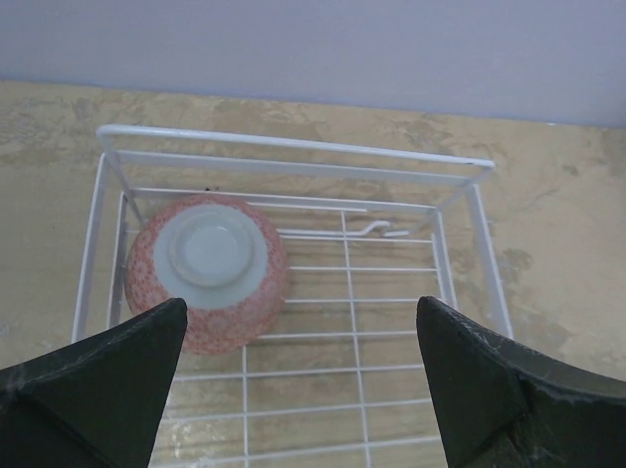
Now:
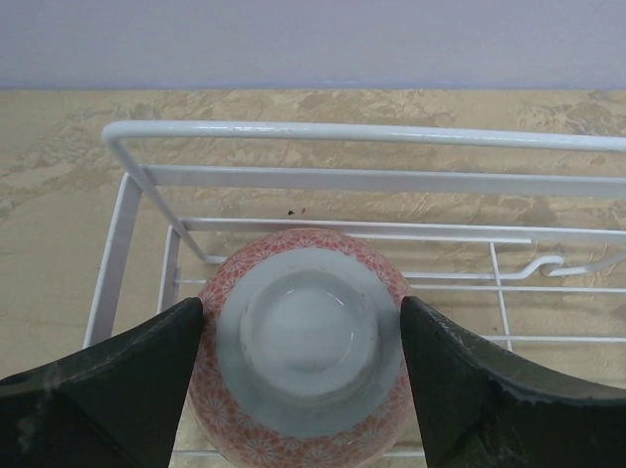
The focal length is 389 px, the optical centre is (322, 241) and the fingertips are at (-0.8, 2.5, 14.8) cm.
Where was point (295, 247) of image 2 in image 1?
[202, 204]
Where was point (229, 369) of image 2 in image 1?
[161, 273]
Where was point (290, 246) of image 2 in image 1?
[199, 203]
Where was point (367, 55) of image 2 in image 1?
[266, 75]
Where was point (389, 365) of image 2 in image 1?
[258, 268]
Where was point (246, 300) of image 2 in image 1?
[171, 234]
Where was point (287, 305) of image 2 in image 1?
[197, 236]
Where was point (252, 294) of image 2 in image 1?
[175, 231]
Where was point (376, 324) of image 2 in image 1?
[250, 244]
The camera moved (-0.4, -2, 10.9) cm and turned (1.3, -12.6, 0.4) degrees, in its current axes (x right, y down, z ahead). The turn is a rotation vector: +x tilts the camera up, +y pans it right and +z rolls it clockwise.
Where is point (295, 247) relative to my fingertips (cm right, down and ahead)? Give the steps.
Same point in image 1: (202, 204)
Lens distortion: small
With the camera's turn undone = (202, 204) rotated by (-1.3, 12.6, -0.4) degrees = (291, 215)
Disparity in y = 215 - 247 = -32 px
Pixels from centre = 215 - 241 = -26 px
Depth = (focal length · move down - pixels from centre · move ahead) / disparity = (389 · (-2) - (-26) · 10.9) / (-32) = (-778 - (-283.4)) / (-32) = -494.6 / (-32) = 15.5 cm
Right of the camera = (x - centre x) · depth / focal length = (295 - 322) · 15.5 / 389 = -1.1 cm
Down from the camera = (y - centre y) · depth / focal length = (247 - 241) · 15.5 / 389 = 0.2 cm
From the fingertips = (right, down, depth) - fingertips = (-1.1, 0.2, 15.5) - (-0.8, 2.5, 14.8) = (-0.3, -2.3, 0.7) cm
If I closed now, would that point be between the fingertips? no
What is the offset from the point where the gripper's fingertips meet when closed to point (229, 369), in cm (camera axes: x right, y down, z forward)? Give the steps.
Same point in image 1: (161, 273)
Lens distortion: small
With the camera's turn undone = (161, 273) rotated by (-1.3, 12.6, -0.4) degrees = (254, 280)
Disparity in y = 280 - 369 = -89 px
Pixels from centre = 280 - 241 = 39 px
Depth = (focal length · move down - pixels from centre · move ahead) / disparity = (389 · (-2) - 39 · 10.9) / (-89) = (-778 - 425.1) / (-89) = -1203.1 / (-89) = 13.5 cm
Right of the camera = (x - centre x) · depth / focal length = (229 - 322) · 13.5 / 389 = -3.2 cm
Down from the camera = (y - centre y) · depth / focal length = (369 - 241) · 13.5 / 389 = 4.4 cm
From the fingertips = (right, down, depth) - fingertips = (-3.2, 4.4, 13.5) - (-0.8, 2.5, 14.8) = (-2.4, 1.9, -1.3) cm
If I closed now, would that point be between the fingertips? maybe
